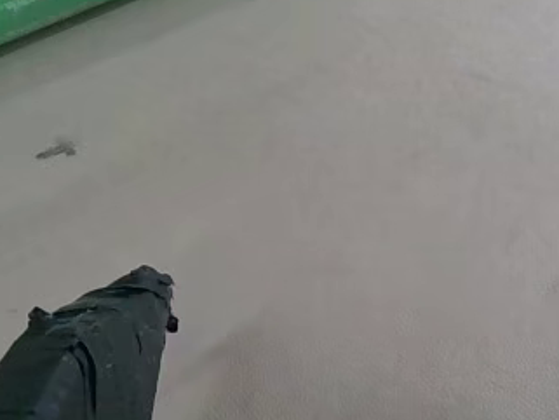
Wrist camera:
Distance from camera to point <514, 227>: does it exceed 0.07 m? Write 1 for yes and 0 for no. 1
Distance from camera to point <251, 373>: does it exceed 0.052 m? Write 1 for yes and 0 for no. 1
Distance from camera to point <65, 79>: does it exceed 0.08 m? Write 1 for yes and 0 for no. 1
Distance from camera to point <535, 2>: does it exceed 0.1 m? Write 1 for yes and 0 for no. 1
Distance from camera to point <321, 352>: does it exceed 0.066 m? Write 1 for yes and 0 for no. 1
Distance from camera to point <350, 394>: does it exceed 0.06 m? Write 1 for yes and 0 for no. 1
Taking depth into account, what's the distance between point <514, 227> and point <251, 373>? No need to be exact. approximately 0.06 m
